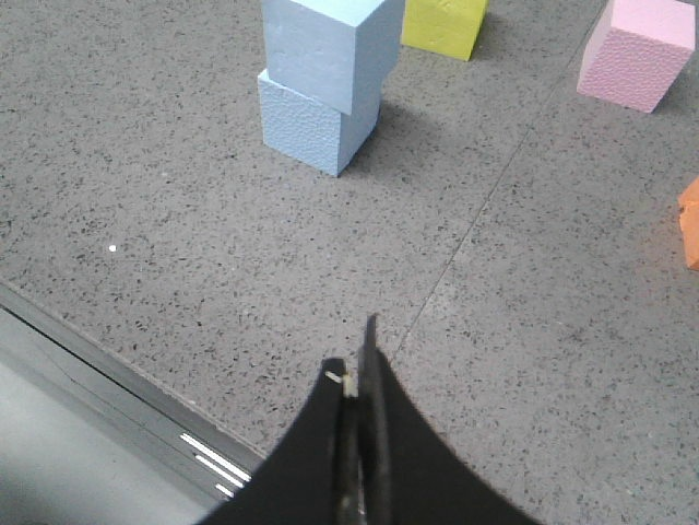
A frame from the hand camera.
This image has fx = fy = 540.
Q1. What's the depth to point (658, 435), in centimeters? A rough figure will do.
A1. Maybe 28 centimeters.

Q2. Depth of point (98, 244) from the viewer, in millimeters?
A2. About 326 millimeters.

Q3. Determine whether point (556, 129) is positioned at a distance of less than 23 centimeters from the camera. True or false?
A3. False.

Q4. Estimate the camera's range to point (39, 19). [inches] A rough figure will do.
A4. It's roughly 17 inches from the lens.

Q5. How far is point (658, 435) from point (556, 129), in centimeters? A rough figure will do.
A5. Estimated: 23 centimeters.

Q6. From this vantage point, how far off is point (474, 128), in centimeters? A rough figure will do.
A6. About 40 centimeters from the camera.

